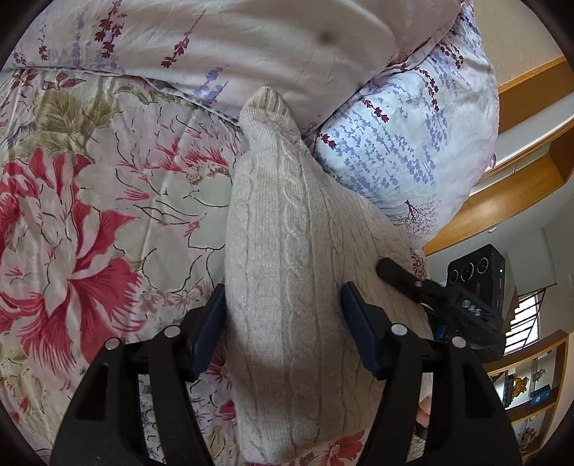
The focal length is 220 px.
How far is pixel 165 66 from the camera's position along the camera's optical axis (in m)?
0.105

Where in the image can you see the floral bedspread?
(89, 215)

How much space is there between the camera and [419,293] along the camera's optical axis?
15.6cm

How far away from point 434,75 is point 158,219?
1.035 ft

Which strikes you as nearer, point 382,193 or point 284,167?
point 284,167

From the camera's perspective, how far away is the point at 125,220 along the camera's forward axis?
91 mm

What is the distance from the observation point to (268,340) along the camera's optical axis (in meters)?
0.090

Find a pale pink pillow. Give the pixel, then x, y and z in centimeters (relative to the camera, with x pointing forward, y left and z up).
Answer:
[250, 47], at (11.0, 2.4, 12.9)

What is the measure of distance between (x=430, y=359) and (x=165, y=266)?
126 mm

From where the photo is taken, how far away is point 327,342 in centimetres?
9.7

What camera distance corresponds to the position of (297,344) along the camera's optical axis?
0.296 ft

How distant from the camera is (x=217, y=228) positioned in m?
0.133

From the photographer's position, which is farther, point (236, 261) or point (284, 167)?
point (284, 167)

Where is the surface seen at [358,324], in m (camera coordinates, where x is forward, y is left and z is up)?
(0.092, -0.034, -0.042)

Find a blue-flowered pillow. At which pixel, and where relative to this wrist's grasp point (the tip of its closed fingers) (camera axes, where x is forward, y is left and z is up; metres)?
(395, 143), offset (0.089, -0.128, 0.140)

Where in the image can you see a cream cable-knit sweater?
[287,233]

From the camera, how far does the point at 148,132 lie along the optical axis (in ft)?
0.372

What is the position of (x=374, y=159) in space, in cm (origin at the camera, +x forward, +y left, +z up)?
(22.7, -10.2, 8.5)

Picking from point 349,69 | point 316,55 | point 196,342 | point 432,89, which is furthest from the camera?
point 432,89

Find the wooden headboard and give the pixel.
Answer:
(502, 201)

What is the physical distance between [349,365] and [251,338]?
56 mm

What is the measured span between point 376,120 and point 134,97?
0.230 metres
